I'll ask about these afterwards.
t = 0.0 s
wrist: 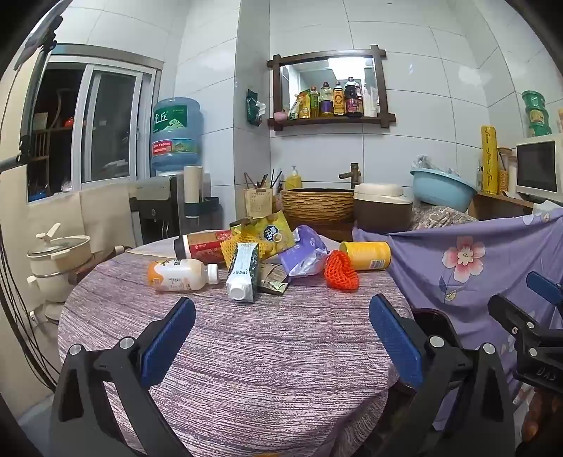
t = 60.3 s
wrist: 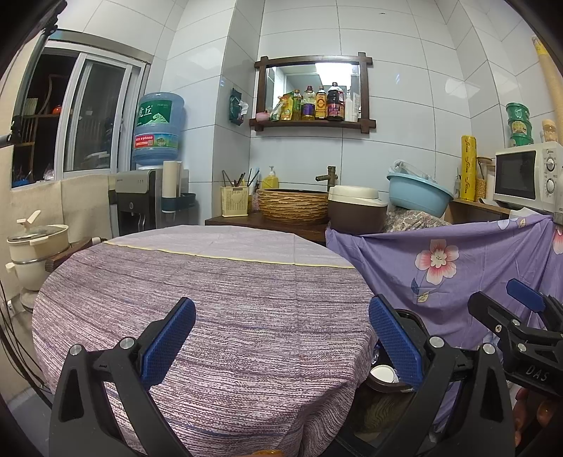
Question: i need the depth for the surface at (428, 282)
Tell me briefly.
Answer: 23.4 inches.

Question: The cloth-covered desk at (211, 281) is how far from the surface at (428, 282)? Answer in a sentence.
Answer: It comes to 26.0 inches.

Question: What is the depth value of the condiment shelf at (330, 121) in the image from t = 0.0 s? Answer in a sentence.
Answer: It's about 43.1 inches away.

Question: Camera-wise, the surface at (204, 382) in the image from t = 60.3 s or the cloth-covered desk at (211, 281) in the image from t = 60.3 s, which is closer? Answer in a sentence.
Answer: The surface at (204, 382) in the image from t = 60.3 s is closest.

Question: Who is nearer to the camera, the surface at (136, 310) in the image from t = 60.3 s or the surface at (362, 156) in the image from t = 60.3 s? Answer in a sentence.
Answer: The nearer one is the surface at (136, 310) in the image from t = 60.3 s.

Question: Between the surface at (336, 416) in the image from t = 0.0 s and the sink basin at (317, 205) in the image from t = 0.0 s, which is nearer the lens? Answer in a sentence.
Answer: The nearer one is the surface at (336, 416) in the image from t = 0.0 s.

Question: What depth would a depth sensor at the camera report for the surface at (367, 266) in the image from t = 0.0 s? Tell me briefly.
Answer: Estimated at 18.1 inches.

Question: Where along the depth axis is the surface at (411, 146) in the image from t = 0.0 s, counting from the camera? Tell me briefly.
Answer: Looks like 39.1 inches.

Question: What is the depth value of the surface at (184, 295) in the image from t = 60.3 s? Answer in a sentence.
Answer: I'd say 13.2 inches.

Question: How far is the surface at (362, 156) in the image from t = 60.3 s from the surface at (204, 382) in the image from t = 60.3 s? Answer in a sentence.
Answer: It comes to 50.0 inches.

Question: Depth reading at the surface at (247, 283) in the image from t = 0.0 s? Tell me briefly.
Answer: 13.6 inches.

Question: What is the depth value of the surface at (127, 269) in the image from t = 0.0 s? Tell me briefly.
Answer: Maybe 18.1 inches.

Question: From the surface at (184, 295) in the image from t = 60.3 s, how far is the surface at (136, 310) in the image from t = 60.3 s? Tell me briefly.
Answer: Roughly 3.6 inches.

